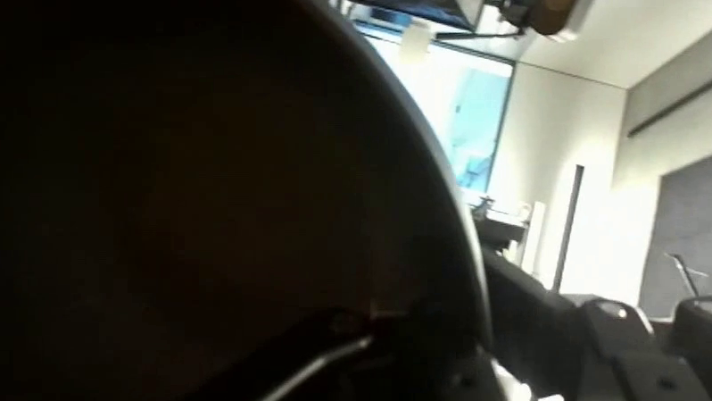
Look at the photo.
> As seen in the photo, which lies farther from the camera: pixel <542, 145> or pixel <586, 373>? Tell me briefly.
Looks like pixel <542, 145>.
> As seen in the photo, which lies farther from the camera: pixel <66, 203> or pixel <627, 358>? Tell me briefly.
Looks like pixel <66, 203>.
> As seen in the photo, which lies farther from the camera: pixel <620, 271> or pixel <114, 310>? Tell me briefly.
Looks like pixel <620, 271>.
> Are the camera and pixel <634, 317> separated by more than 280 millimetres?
no
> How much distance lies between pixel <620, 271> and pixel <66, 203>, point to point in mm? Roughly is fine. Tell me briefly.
Somewhere around 4299 millimetres.
